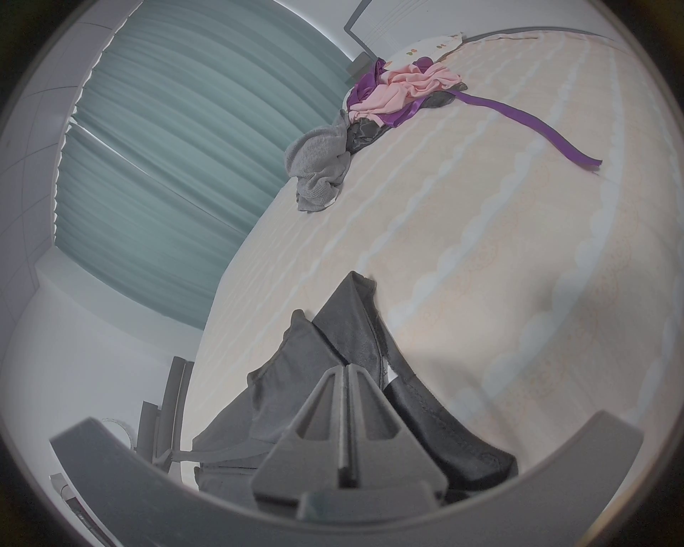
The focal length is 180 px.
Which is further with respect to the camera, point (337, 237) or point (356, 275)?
point (337, 237)

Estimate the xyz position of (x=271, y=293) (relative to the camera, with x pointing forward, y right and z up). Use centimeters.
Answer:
(34.4, -13.5, -3.8)

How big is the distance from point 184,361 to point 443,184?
2.757m

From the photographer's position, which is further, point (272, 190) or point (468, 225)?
point (272, 190)

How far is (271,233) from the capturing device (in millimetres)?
643

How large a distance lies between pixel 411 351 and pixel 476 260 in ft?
0.250

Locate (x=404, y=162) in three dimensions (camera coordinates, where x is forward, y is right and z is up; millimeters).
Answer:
(226, 87, 154)

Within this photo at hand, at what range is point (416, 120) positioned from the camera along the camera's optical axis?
266mm

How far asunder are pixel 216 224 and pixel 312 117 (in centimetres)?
124.0

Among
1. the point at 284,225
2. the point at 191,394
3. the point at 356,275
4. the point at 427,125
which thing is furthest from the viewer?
the point at 191,394

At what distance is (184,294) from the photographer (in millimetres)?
1800

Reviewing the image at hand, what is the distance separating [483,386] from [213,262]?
2.149 m

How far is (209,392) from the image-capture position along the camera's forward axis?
40.4cm

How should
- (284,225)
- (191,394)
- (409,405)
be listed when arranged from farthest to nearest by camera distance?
(191,394)
(284,225)
(409,405)

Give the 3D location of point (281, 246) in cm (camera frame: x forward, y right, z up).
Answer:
(44.0, -14.8, 6.6)

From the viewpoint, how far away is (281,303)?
0.947ft

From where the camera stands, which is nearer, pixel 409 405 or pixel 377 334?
pixel 409 405

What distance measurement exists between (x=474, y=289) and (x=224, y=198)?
1.792 metres

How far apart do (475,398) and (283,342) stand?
0.208m

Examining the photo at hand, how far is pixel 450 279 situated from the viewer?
0.118m

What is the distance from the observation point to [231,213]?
1.455 meters

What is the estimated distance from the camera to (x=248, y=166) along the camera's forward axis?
127.3cm

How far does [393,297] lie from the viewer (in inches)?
5.79
